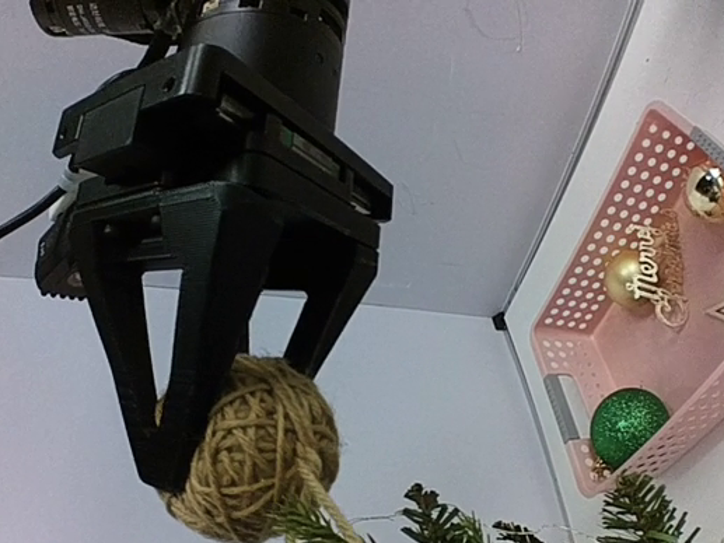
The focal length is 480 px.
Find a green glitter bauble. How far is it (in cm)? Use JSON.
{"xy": [632, 413], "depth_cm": 36.4}
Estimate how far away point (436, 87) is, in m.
0.534
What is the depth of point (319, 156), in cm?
11.9
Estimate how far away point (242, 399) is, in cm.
10.9
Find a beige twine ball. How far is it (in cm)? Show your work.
Location: (268, 451)
Opposite edges: (207, 428), (327, 494)
Size in the image = √((327 − 207)² + (494 − 428)²) = 137 px
Actual size ≈ 3.3 cm
Distance = focal length × actual size ÷ size in the image = 480 × 3.3 ÷ 137 = 11.6 cm
